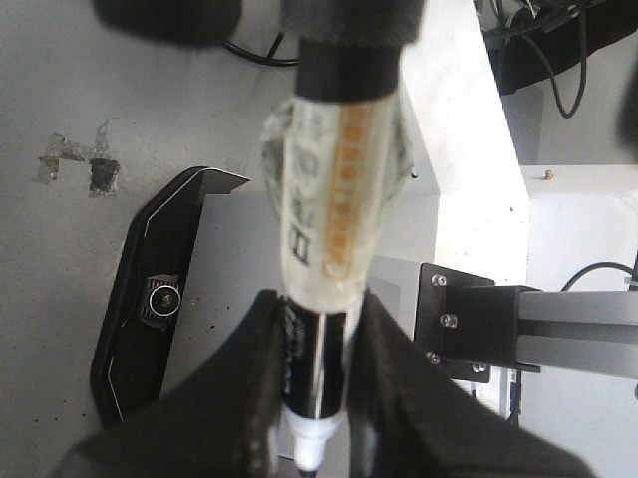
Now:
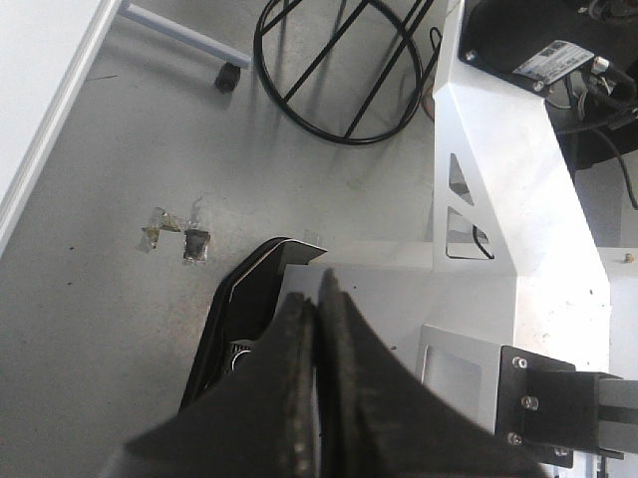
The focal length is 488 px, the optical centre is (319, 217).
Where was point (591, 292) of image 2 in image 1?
[511, 209]
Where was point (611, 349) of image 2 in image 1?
[529, 264]
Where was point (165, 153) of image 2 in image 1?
[60, 71]
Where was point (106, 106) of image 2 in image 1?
out of view
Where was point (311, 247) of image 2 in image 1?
[233, 176]
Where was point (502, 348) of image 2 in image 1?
[422, 265]
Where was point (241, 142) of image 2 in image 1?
[150, 60]
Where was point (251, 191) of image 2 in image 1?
[165, 116]
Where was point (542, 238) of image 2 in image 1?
[466, 154]
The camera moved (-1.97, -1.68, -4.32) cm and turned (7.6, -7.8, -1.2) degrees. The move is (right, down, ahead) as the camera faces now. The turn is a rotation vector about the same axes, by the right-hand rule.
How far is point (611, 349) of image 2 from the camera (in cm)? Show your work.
Same point in image 1: (529, 264)
Lens distortion: small
Without the rotation = (529, 264) rotated by (-7.6, 7.8, 1.2) degrees = (618, 342)
Disparity in x = 618 - 611 = 7 px, too small to triangulate
Depth by eye ≈ 51.6 cm
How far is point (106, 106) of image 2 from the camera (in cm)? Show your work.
Same point in image 1: out of view, so can't triangulate
Depth by eye ≈ 105.0 cm
